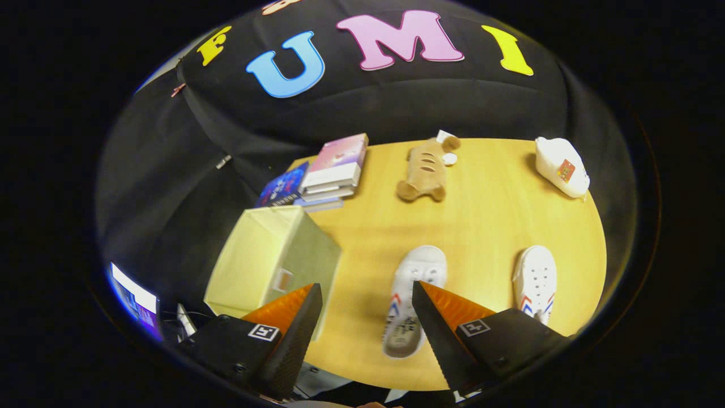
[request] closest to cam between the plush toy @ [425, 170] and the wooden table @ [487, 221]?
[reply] wooden table
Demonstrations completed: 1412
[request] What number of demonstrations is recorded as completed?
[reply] 1412 demonstrations
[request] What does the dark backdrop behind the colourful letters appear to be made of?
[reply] Black fabric
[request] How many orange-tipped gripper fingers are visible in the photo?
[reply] Two gripper fingers
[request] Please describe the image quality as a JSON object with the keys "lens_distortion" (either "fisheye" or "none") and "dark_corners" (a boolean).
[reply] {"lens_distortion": "fisheye", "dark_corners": true}
